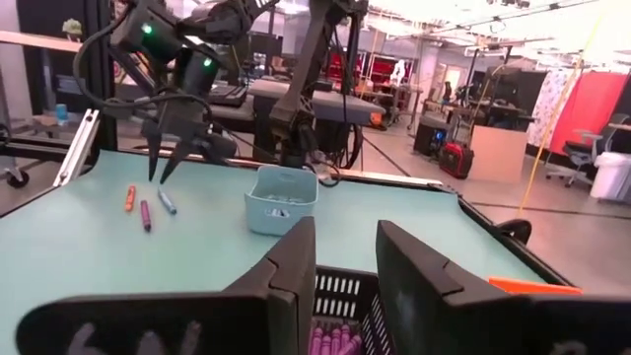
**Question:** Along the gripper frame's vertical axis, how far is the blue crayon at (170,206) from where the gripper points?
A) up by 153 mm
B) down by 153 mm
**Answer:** B

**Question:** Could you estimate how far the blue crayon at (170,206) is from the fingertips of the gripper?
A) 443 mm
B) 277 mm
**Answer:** A

